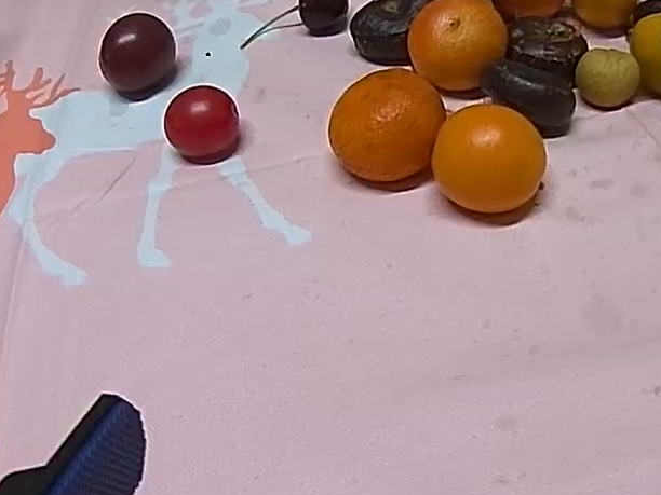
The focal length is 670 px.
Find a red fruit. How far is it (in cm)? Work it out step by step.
Location: (203, 124)
Edge pixels: (201, 85), (201, 160)
Size in the image = 160 - 85 = 75 px
Physical size ≈ 3.0 cm
Depth = focal length · physical size / size in the image = 670 · 3.0 / 75 = 26.8 cm
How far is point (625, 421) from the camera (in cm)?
16.9
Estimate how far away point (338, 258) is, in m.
0.22
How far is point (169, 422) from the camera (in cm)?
17.8
